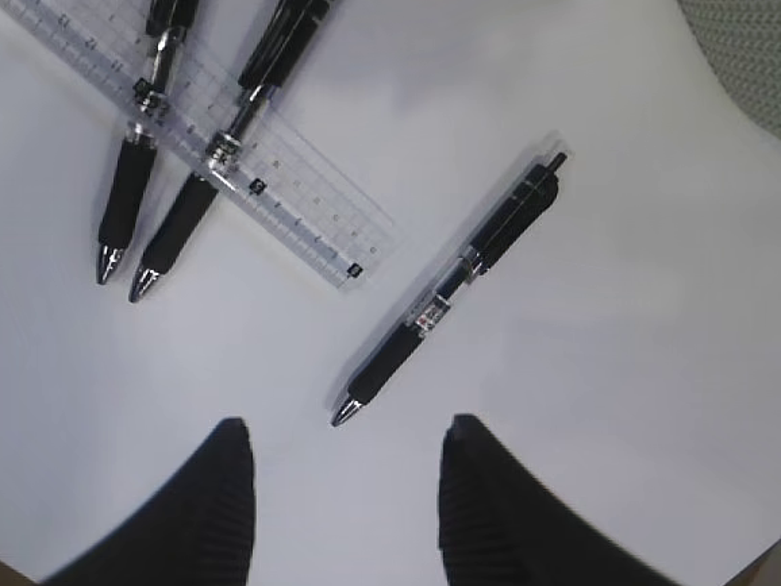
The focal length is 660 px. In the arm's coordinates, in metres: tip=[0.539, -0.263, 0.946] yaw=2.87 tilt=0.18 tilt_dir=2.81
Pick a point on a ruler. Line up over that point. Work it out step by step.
Ruler: at (311, 226)
Going straight down, the gripper lands at: (267, 204)
Offset right in the picture ≈ 0.017 m
Offset up in the picture ≈ -0.010 m
Picture right, in the arm's axes = (cos(yaw), sin(yaw)) = (cos(2.87), sin(2.87)) = (-0.963, 0.268)
Picture up, in the arm's axes = (-sin(yaw), cos(yaw)) = (-0.268, -0.963)
Move = offset right × picture right + offset up × picture up = 0.017 × (-0.963, 0.268) + (-0.010) × (-0.268, -0.963) = (-0.014, 0.014) m
Goal = tip + move = (0.539, -0.263) + (-0.014, 0.014) = (0.525, -0.249) m
Length of the move = √((-0.014)² + 0.014²) = 0.01980 m
Lined up already (within 0.02 m)? 0.01980 < 0.02, so yes
